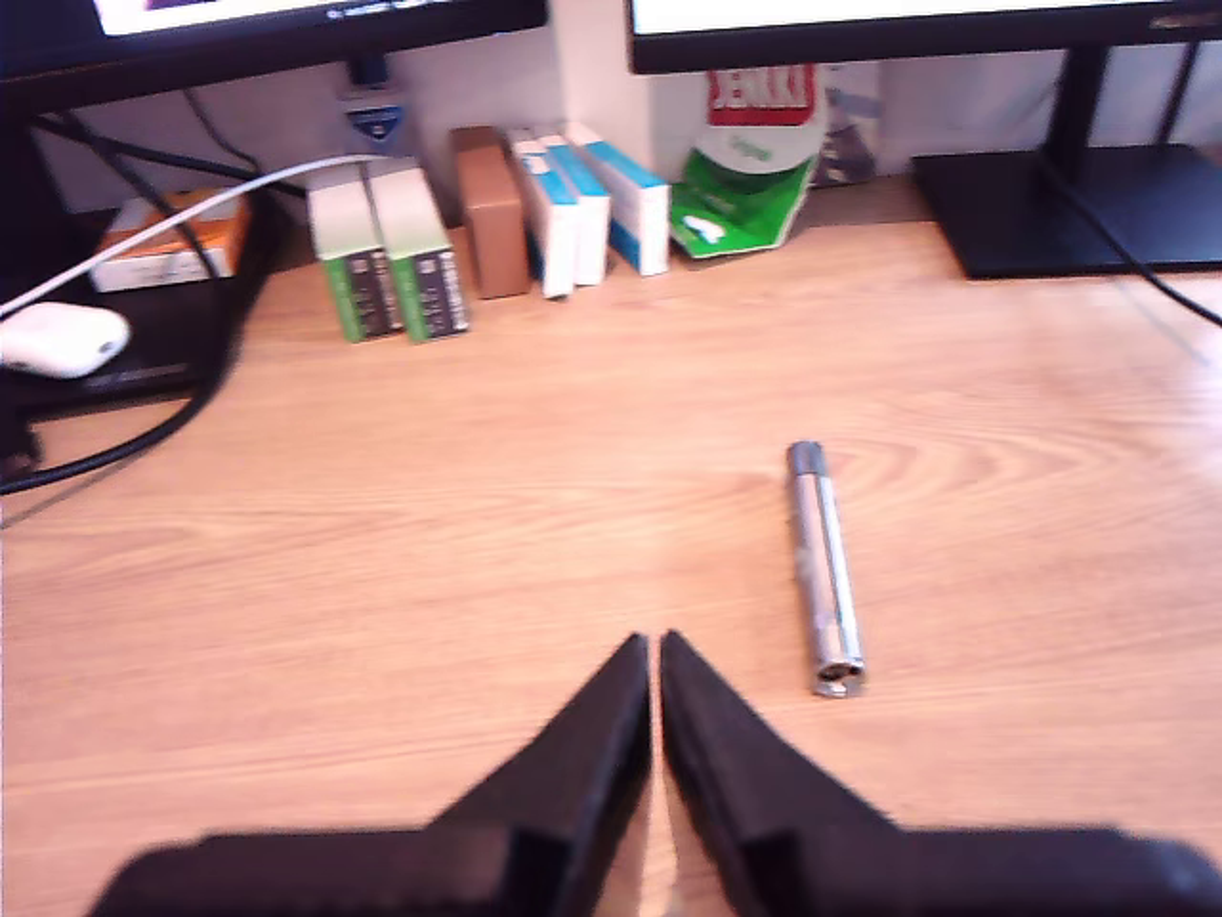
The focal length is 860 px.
Prompt: How much jaw opening does the laser pointer require? Report lengths in centimetres.
Response: 1.7 cm

Prompt: Compare the depth of the laser pointer and the table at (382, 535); which is closer to the camera?
Response: the laser pointer

